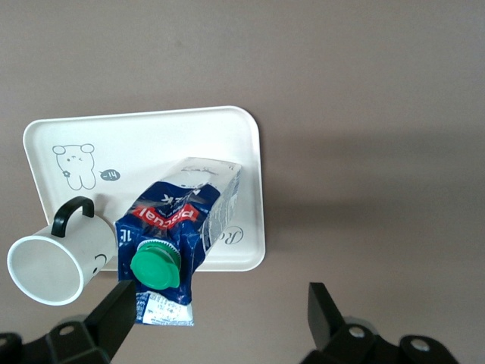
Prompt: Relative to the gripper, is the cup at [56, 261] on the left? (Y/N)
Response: Y

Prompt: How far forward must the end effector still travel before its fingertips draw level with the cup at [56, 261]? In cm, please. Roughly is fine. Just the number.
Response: 22

